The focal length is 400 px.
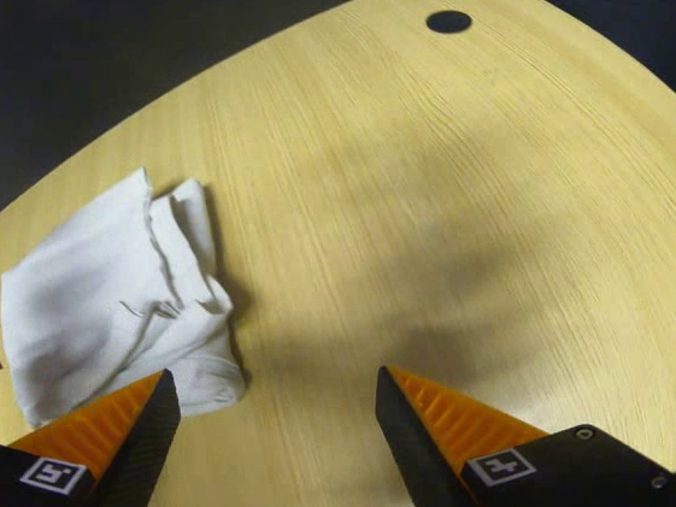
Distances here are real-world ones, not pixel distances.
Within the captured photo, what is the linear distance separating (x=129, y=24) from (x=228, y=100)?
17.7 cm

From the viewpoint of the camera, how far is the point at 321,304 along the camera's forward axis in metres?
0.297

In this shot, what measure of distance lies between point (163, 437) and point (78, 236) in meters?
0.283

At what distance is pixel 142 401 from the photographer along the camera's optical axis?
11.8 centimetres

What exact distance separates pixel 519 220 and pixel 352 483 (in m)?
0.247

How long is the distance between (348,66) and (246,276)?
0.291 metres

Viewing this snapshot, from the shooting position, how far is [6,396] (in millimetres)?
366

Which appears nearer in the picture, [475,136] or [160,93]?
[475,136]

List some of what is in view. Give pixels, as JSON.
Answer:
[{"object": "trousers", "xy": [107, 301]}]

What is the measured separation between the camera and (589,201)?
10.03 inches

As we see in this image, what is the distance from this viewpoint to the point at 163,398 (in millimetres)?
133

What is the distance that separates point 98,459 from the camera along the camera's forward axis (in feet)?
0.256

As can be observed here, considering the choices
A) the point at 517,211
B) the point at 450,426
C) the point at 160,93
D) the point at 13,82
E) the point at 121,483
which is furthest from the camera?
the point at 160,93

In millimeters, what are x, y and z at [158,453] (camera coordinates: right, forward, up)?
(-58, 109, -83)

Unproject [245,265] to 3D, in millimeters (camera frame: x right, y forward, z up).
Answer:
(-82, 335, -13)

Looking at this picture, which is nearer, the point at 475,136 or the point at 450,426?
the point at 450,426

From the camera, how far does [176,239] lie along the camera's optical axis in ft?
1.012

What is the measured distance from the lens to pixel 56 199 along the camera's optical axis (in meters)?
0.499
